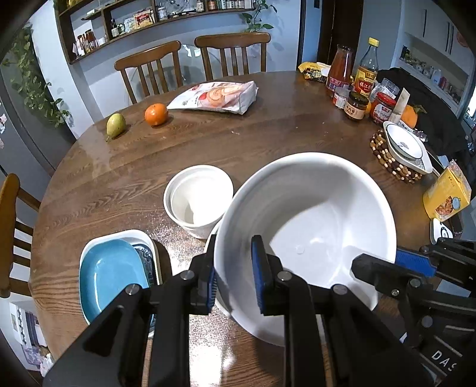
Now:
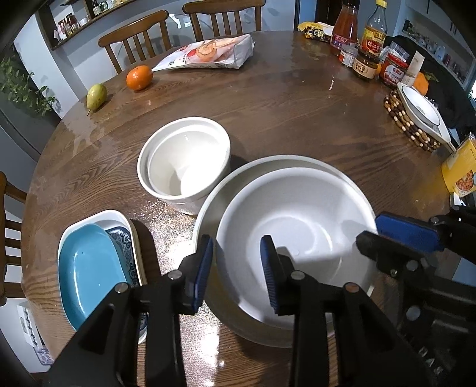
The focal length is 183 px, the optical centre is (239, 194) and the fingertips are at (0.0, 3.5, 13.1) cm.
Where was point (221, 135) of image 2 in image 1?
[226, 181]
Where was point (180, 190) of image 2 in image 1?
[193, 219]
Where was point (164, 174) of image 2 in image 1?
[181, 206]
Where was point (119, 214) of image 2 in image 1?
[143, 233]
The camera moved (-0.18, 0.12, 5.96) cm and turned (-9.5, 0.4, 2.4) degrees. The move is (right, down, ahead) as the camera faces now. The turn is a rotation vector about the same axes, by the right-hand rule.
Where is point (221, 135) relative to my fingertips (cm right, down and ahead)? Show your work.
In image 1: (226, 181)
Lens distortion: too large to triangulate
Depth by eye ≈ 15.1 cm
Right of the camera = (x − centre x) × depth / focal length = (221 − 239) × 15.1 / 183 = -1.5 cm
Down from the camera = (y − centre y) × depth / focal length = (135 − 194) × 15.1 / 183 = -4.9 cm
Offset = (right, down, depth) − fingertips = (-1.5, -4.9, 15.1) − (0.0, 3.5, 13.1) = (-1.5, -8.4, 2.0) cm
Between the fingers? no
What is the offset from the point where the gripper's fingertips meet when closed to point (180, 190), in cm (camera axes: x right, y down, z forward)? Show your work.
In image 1: (193, 219)
Lens distortion: small
Without the rotation = (193, 219) rotated by (9.5, -0.4, -2.4) degrees = (193, 190)
Shift in x = 193 − 180 = 13 px
Pixels from centre = 193 − 239 = -46 px
Depth = (focal length × move right − pixels from centre × move ahead) / shift = (183 × (-0.18) − (-46) × 5.96) / 13 = (-32.94 − (-274.16)) / 13 = 241.22 / 13 = 18.6 cm
Right of the camera ≈ -6.2 cm
Down from the camera ≈ -0.5 cm
Offset = (right, down, depth) − fingertips = (-6.2, -0.5, 18.6) − (0.0, 3.5, 13.1) = (-6.2, -4.0, 5.5) cm
Between the fingers? no
